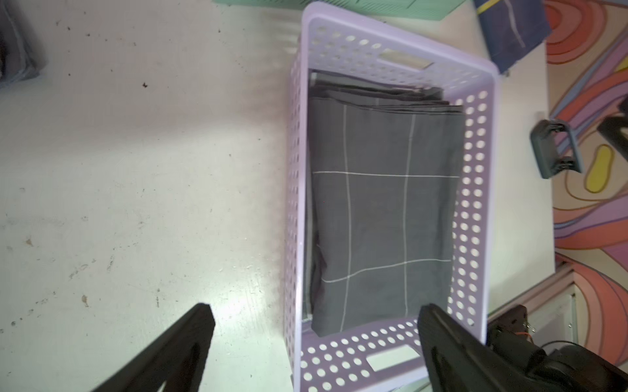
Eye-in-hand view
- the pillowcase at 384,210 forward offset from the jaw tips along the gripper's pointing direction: 6in
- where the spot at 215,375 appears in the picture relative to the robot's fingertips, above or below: below
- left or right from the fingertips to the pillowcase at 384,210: right
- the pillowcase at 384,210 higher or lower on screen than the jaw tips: higher
